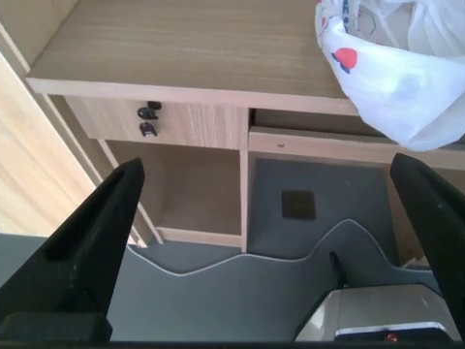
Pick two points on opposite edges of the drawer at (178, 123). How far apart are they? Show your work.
True size ~ 28.8 cm
Endpoints: (76, 117), (246, 128)
Size in pixels = sqrt((246 - 76)**2 + (128 - 117)**2) = 170 px
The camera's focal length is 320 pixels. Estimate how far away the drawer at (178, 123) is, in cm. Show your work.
Depth = focal length * true size / size in pixels = 320 * 28.8 / 170 = 54.2 cm
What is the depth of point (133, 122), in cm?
52.8
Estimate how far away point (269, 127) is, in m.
0.54
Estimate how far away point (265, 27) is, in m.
0.51
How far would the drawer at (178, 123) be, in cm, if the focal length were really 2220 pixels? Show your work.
Depth = focal length * true size / size in pixels = 2220 * 28.8 / 170 = 376.1 cm
